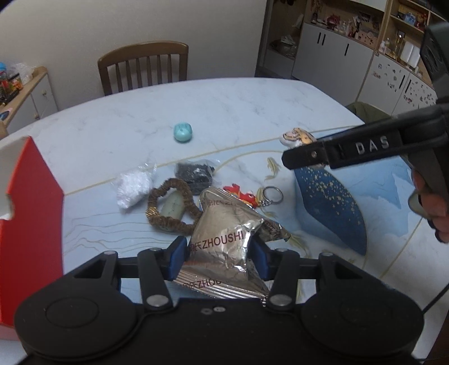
Prompt: Not the length, the width: how wide is the teal ball in m? A rough figure will do. Tell me briefly.
Response: Best guess: 0.03m.

Prompt: Depth-wise, the silver foil packet or the cluttered sideboard seen at (356, 50): which comes first? Tell me briefly.
Response: That would be the silver foil packet.

Prompt: What's the distance from my viewpoint to the teal ball in m? A rough figure will do. Tell me briefly.
Response: Around 0.32m.

